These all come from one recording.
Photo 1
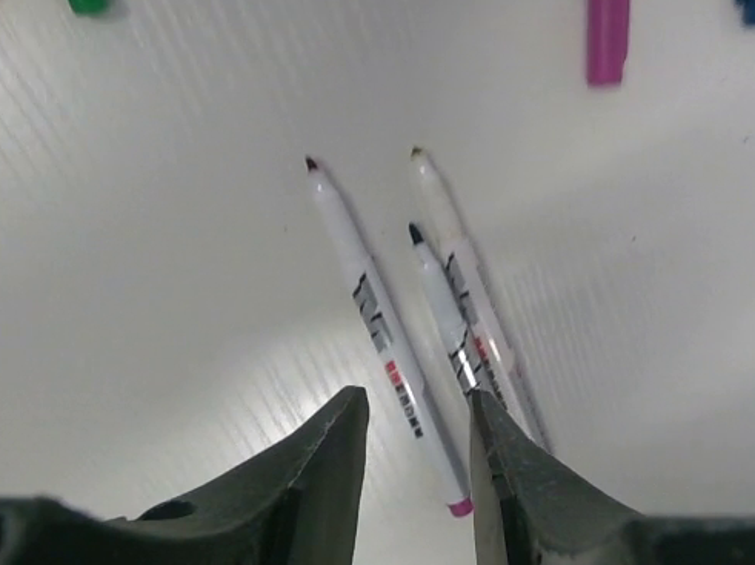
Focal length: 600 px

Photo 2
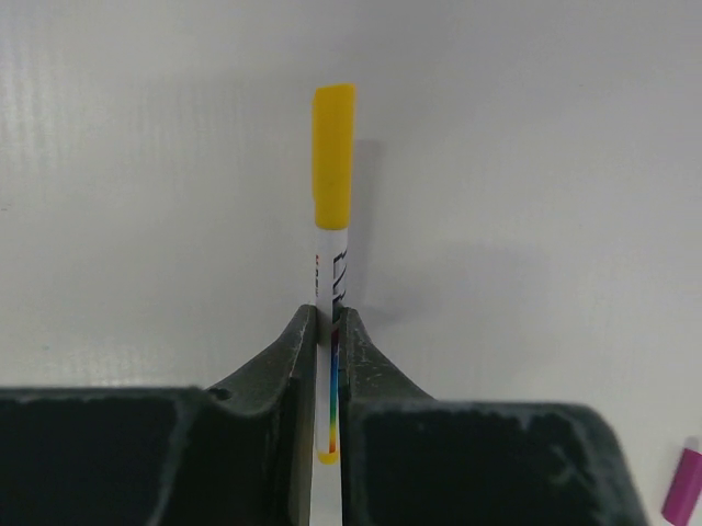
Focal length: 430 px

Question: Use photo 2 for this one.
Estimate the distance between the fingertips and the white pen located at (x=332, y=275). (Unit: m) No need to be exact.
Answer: ~0.02 metres

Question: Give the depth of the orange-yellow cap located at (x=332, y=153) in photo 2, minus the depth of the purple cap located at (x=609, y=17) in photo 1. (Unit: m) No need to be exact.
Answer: -0.05 metres

